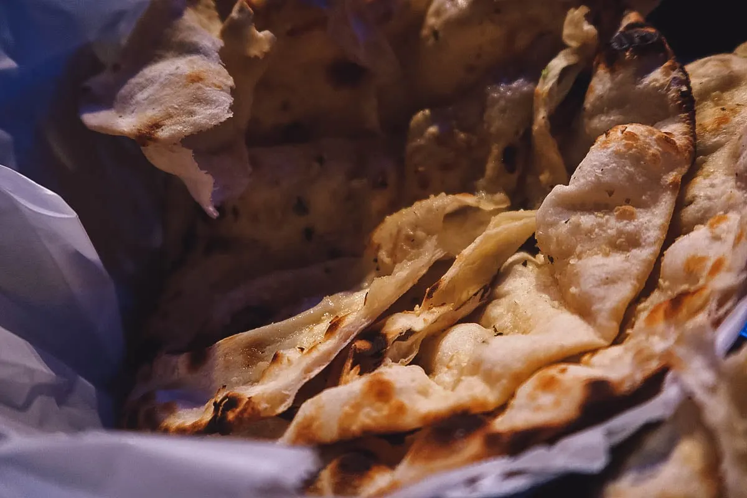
How far into the scene is the flatbread near (305, 334), counting from the camera?
A: 228 mm B: 355 mm C: 552 mm D: 858 mm
B: 355 mm
How far into the scene is the naan bread near (582, 274), counting from the camera?
A: 211 mm B: 149 mm C: 298 mm D: 106 mm
C: 298 mm
